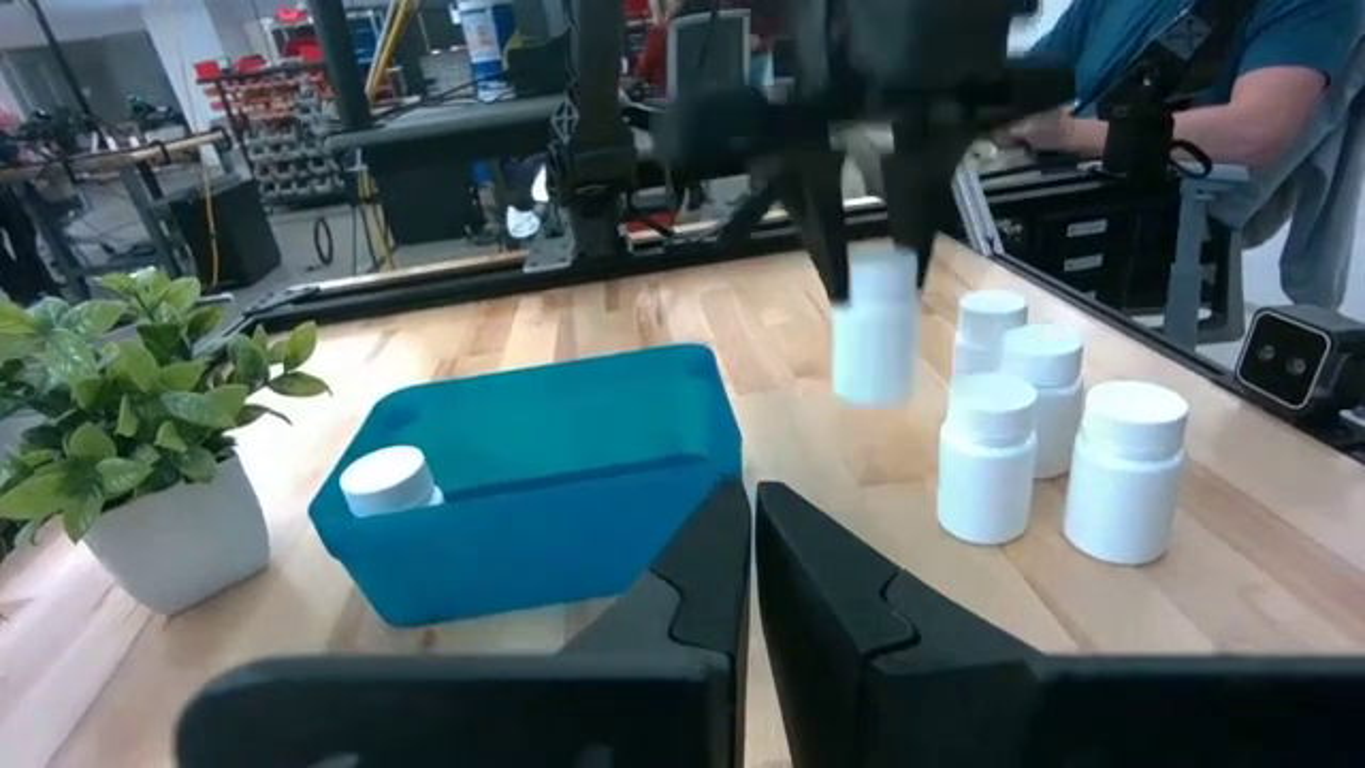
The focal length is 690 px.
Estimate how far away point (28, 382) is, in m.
0.286
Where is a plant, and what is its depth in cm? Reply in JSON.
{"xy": [139, 404], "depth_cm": 29.1}
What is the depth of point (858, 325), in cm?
33.0
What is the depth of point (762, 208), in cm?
78.9
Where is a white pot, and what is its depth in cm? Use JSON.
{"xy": [178, 545], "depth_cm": 32.8}
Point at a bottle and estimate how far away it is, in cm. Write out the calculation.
Location: (1131, 440)
Edge pixels: (1111, 562), (1141, 383)
Size in pixels = √((1141 − 1111)² + (562 − 383)²) = 181 px
Physical size ≈ 7.8 cm
Distance = focal length × physical size ÷ size in pixels = 690 × 7.8 ÷ 181 = 29.7 cm
